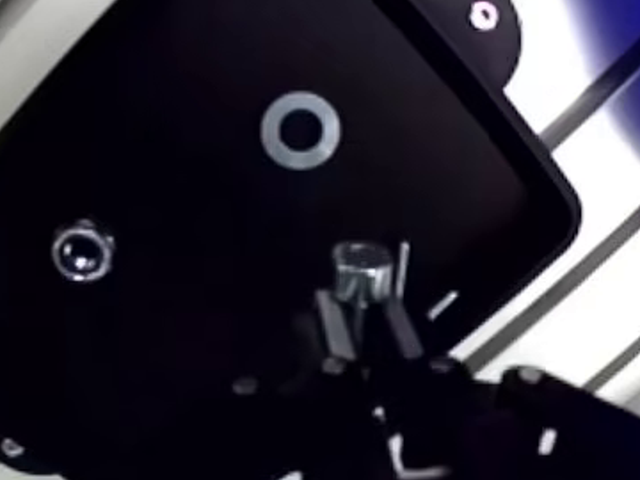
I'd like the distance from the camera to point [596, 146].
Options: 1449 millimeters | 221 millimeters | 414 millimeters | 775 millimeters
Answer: 221 millimeters
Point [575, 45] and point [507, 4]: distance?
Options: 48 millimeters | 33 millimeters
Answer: 33 millimeters
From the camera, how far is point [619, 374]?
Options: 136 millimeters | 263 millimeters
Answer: 263 millimeters
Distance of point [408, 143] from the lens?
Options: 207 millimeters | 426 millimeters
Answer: 207 millimeters
